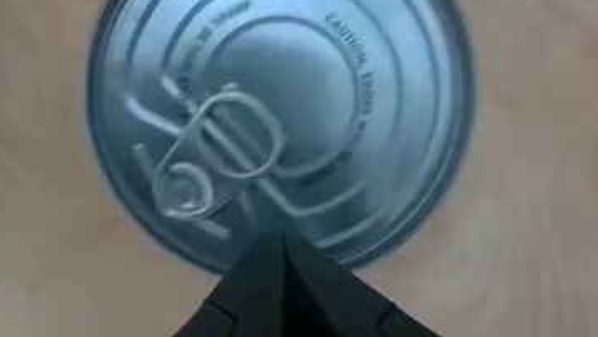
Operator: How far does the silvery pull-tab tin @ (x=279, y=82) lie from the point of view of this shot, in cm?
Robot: ~14.2 centimetres
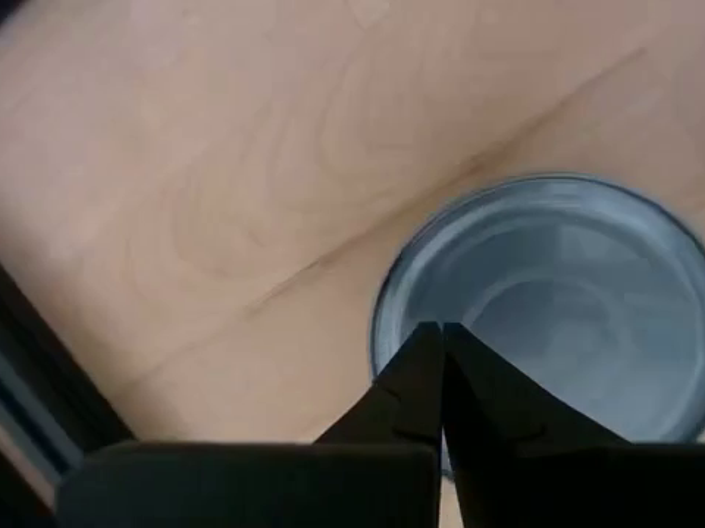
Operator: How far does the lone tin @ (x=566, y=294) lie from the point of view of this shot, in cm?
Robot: ~13.4 centimetres
